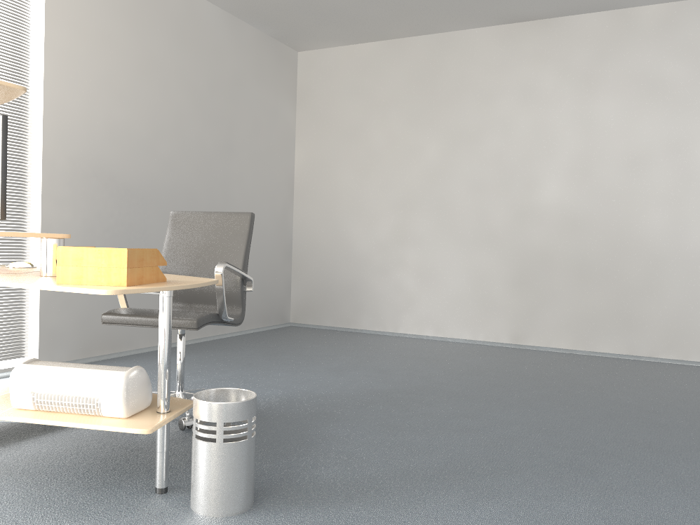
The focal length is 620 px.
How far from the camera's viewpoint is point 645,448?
9.27 ft

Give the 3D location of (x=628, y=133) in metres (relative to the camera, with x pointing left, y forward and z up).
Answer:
(-2.37, 5.32, 1.10)

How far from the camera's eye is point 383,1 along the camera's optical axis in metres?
5.34

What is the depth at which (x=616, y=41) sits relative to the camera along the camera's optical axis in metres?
5.36

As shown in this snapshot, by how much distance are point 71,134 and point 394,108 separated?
125 inches

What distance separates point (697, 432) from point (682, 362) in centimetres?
224

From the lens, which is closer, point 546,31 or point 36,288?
point 36,288

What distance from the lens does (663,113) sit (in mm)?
5195

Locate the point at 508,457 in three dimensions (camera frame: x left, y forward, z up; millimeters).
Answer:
(-676, 2647, -830)

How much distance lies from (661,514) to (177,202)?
13.8ft

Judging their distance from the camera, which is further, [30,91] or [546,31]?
[546,31]

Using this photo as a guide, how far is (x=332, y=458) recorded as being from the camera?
8.42 ft

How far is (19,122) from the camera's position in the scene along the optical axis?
13.0 ft

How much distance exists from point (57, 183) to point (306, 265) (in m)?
3.05

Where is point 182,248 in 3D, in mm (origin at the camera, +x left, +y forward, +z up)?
(904, 3346, 75)

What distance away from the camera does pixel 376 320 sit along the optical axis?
639 centimetres

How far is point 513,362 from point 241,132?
326 centimetres

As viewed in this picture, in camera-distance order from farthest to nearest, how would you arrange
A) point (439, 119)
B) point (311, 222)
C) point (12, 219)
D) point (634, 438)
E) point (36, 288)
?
point (311, 222) > point (439, 119) > point (12, 219) > point (634, 438) > point (36, 288)

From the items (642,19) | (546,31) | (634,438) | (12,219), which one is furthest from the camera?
(546,31)

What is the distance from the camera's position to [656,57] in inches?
205

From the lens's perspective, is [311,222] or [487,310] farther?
[311,222]

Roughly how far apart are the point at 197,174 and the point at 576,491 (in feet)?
13.5

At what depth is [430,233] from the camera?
6.12 m
